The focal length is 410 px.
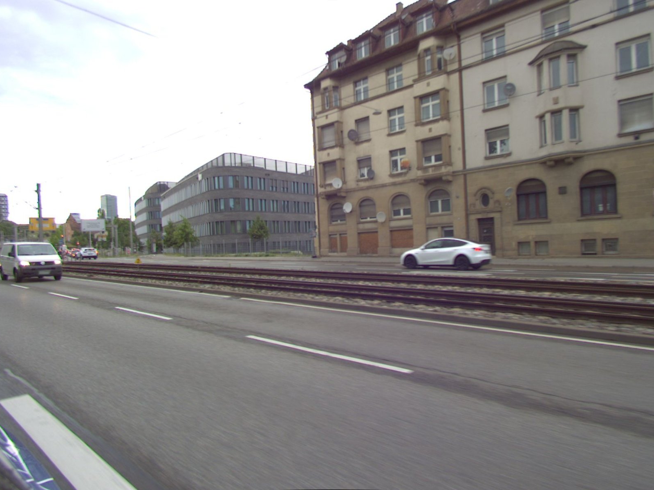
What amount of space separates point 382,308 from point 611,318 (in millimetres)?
4242

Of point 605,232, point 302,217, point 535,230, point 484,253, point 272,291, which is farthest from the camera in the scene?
point 302,217

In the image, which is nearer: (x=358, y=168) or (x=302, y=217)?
(x=358, y=168)

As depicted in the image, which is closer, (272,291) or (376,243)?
(272,291)

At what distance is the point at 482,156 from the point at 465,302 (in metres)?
20.5

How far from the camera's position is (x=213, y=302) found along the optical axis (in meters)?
11.5

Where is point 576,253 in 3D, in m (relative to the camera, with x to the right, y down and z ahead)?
(14.95, 0.48, 24.10)

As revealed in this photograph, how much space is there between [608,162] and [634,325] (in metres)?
20.5

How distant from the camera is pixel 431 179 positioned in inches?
1177

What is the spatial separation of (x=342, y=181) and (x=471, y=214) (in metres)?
11.8

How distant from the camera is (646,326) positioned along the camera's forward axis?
6.46 m

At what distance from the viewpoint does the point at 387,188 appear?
3282 cm

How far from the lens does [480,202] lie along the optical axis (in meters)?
27.9

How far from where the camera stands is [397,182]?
32203 millimetres

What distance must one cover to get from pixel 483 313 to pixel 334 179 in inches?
1141

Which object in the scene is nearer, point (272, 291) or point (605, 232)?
point (272, 291)

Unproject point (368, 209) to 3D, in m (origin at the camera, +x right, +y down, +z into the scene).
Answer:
(3.54, -2.91, 34.41)

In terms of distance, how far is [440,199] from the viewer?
30095 mm

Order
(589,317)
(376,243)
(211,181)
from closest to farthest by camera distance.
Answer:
(589,317), (376,243), (211,181)

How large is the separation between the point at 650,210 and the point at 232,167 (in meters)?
59.3

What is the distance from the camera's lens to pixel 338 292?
12.6 m

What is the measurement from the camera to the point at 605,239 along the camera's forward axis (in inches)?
922

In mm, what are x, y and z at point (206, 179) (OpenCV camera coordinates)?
(-20188, -10749, 68830)
